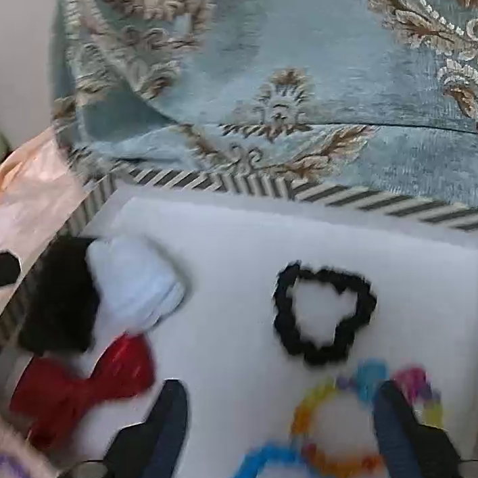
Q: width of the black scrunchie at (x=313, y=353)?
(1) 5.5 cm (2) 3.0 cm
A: (1)
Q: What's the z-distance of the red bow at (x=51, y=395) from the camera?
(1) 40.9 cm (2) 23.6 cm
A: (2)
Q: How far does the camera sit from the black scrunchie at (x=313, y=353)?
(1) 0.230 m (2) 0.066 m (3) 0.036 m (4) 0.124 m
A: (1)
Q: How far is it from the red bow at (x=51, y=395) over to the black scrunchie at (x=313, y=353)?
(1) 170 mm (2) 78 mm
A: (1)
